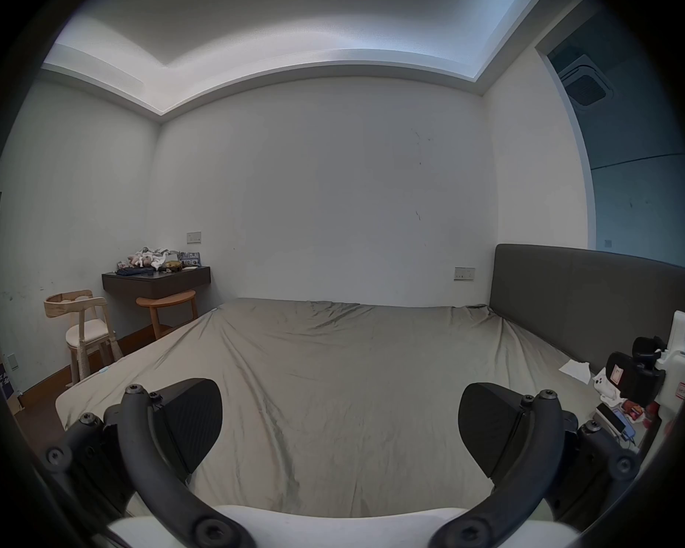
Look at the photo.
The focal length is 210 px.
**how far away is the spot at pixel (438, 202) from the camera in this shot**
Around 1.35m.

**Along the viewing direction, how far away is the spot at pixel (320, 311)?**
Approximately 1.30m.

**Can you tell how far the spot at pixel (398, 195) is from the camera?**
Looks like 1.36m.

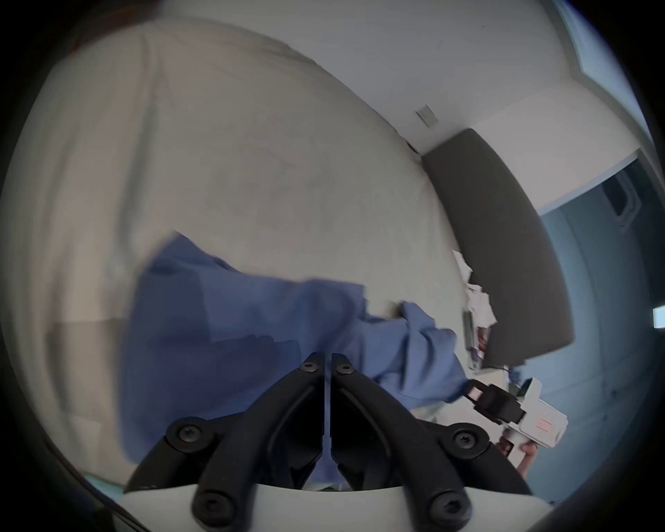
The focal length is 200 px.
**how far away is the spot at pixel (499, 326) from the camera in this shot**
Around 0.66m.

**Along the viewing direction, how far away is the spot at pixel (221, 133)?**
Approximately 0.19m.

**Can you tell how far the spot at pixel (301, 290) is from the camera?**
Looks like 0.18m.

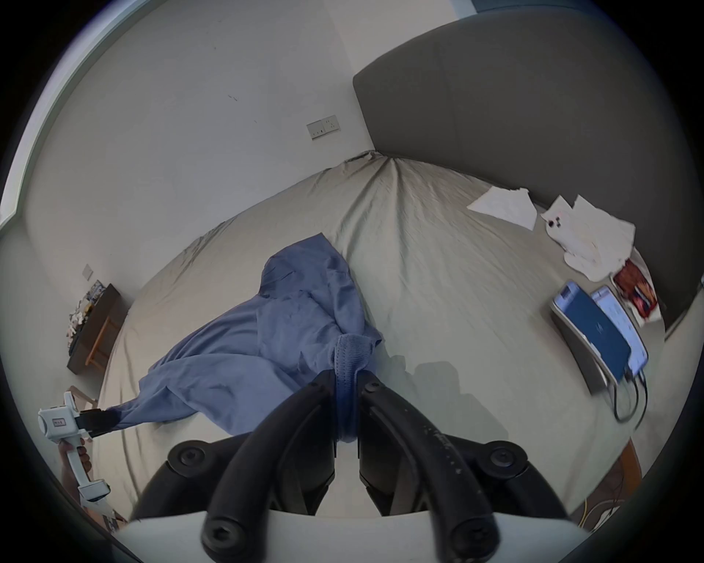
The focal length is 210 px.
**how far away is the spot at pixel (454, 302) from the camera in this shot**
Around 0.28m.

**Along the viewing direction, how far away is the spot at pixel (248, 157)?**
Approximately 0.93m.

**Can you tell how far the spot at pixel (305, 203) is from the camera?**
Looks like 0.78m.

